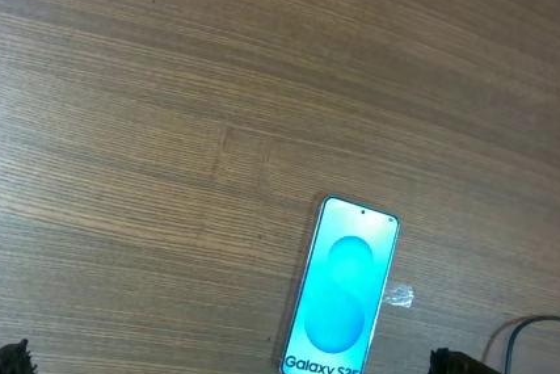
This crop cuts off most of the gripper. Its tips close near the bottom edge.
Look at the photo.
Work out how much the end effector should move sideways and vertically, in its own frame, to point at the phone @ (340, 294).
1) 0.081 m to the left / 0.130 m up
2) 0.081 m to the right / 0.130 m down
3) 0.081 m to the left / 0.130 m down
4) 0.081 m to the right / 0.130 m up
2)
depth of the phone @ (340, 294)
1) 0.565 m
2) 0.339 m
2)
